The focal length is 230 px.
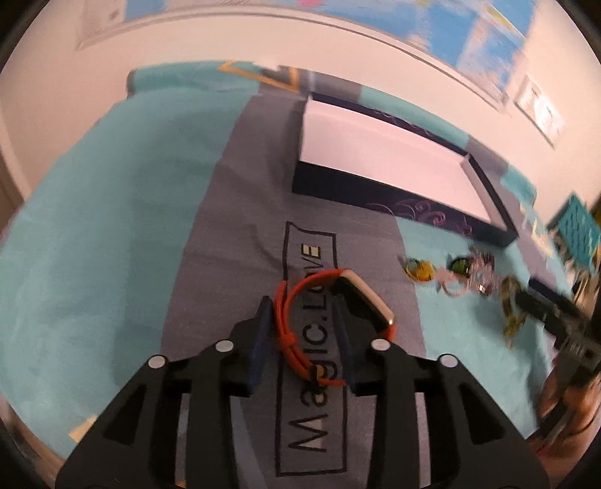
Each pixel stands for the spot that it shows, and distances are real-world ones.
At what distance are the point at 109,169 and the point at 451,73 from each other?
536 mm

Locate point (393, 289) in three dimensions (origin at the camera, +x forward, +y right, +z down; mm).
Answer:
(158, 67, 34)

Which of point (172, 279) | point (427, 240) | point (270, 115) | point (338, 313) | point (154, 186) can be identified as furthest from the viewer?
point (270, 115)

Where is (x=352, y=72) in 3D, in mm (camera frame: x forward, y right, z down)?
(310, 86, -291)

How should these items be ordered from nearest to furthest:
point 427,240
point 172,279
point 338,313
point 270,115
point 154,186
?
point 338,313 < point 172,279 < point 154,186 < point 427,240 < point 270,115

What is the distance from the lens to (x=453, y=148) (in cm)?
30.9

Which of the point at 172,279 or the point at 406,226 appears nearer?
the point at 172,279

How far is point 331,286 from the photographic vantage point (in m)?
0.138

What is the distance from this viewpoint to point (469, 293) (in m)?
0.171

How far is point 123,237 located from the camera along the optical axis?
133 mm

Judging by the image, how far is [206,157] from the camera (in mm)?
196

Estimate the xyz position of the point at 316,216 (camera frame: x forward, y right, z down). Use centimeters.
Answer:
(18.0, 1.1, -2.1)

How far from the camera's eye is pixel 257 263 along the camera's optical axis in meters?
0.146

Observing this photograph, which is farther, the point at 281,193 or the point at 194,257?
the point at 281,193

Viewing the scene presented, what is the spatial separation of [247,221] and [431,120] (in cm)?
40.3

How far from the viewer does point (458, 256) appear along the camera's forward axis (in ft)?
0.637

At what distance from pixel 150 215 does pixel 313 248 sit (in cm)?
12.7

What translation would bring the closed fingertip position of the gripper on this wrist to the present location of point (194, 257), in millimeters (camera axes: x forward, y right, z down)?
(8, -70, -26)

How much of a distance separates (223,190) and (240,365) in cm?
14.3

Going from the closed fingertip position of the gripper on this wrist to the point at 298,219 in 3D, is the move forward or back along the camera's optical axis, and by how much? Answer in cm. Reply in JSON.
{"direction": "forward", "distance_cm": 4.5}

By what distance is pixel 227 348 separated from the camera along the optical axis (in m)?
0.074

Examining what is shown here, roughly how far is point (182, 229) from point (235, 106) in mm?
216

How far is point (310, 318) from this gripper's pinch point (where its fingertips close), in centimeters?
1.2

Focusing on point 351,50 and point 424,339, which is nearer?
point 424,339

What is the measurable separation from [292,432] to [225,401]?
0.218 feet

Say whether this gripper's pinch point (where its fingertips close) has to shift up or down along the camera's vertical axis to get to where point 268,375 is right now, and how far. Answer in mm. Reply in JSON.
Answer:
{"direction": "down", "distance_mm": 37}

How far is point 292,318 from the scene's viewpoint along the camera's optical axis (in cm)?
13.2
